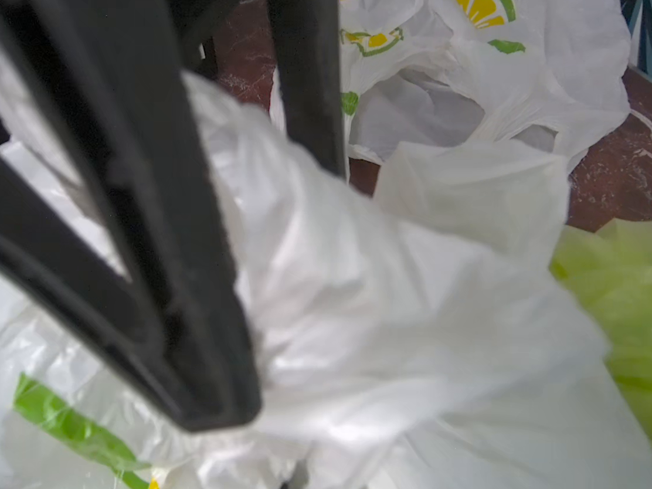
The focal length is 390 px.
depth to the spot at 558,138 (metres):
0.350
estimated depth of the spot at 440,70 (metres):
0.402
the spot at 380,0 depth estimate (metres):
0.408
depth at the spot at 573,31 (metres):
0.418
